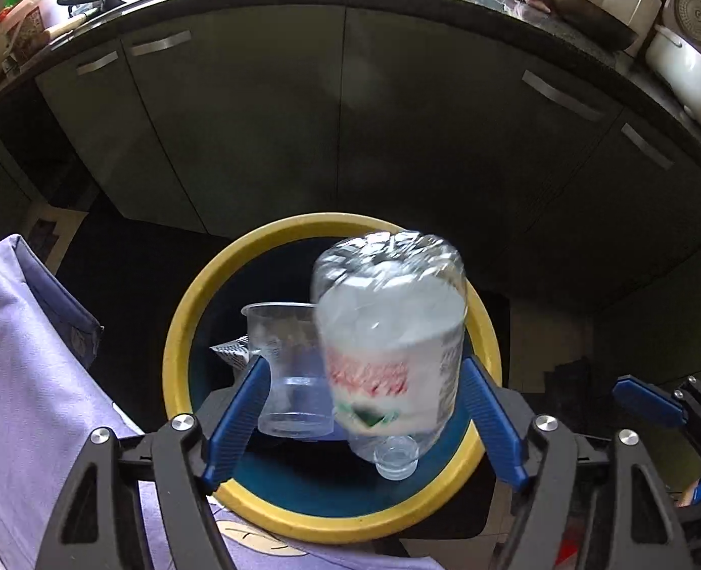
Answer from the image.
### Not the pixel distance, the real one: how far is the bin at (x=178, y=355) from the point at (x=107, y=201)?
105.2cm

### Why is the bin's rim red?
The bin's rim is actually yellow, not red.

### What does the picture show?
A gripper is over a round, yellow-rimmed bin in a kitchen, with a clear plastic bottle upside down above a clear cup and other items inside.

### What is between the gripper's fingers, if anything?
A clear plastic bottle

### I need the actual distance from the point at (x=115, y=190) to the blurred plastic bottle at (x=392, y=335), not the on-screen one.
106.0cm

